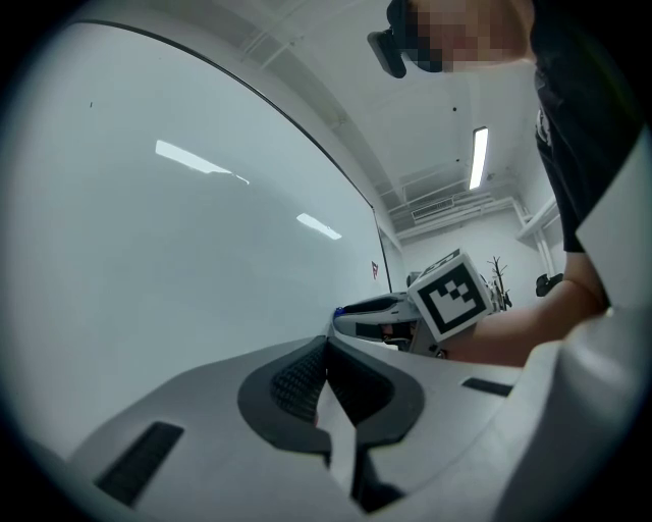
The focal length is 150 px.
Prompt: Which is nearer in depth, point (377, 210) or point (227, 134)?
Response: point (227, 134)

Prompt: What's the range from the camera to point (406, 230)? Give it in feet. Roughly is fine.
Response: 11

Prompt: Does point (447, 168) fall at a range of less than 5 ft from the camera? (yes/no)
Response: no

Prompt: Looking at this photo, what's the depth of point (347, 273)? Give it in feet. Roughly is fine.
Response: 1

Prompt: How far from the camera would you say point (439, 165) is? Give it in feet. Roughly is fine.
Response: 7

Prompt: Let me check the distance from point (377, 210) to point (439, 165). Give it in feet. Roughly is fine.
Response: 5

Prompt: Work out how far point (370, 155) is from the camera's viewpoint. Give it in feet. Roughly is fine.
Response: 7

